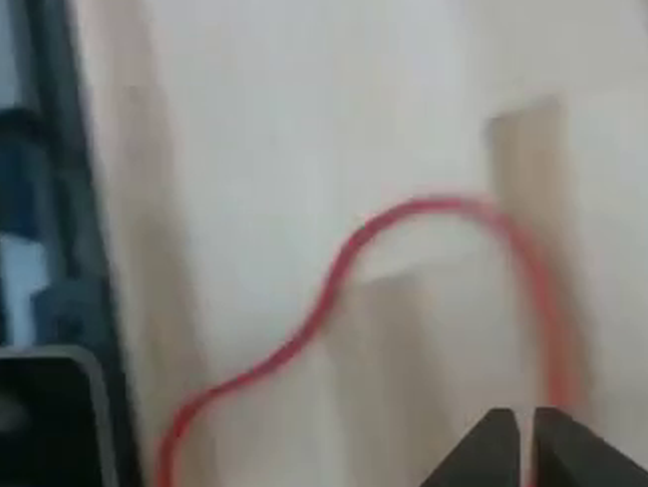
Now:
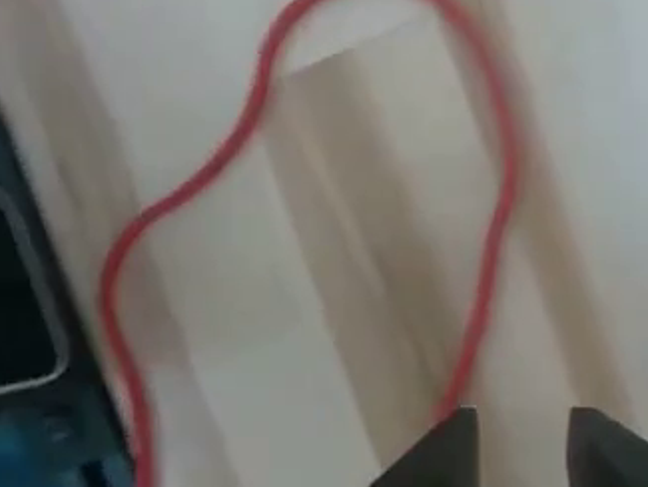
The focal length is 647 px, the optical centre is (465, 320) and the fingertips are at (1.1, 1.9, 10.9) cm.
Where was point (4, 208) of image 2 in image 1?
[91, 376]
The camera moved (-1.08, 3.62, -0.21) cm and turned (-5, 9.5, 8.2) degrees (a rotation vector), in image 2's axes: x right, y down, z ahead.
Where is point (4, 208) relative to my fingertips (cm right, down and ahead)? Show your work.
In image 1: (91, 376)
Lens distortion: small
With the camera's turn undone = (91, 376) rotated by (5, -9.5, -8.2) degrees = (-55, 390)
Parallax in y = 390 - 208 = 182 px
Pixels from centre = 390 - 320 = 70 px
Depth = (focal length * move down - pixels from centre * move ahead) / parallax = (647 * 3.62 - 70 * (-0.21)) / 182 = (2342.14 - (-14.7)) / 182 = 2356.84 / 182 = 12.9 cm
Right of the camera = (x - centre x) * depth / focal length = (4 - 465) * 12.9 / 647 = -9.2 cm
Down from the camera = (y - centre y) * depth / focal length = (208 - 320) * 12.9 / 647 = -2.2 cm
Offset = (right, down, depth) - fingertips = (-9.2, -2.2, 12.9) - (1.1, 1.9, 10.9) = (-10.3, -4.1, 2.0) cm
Between the fingers? no
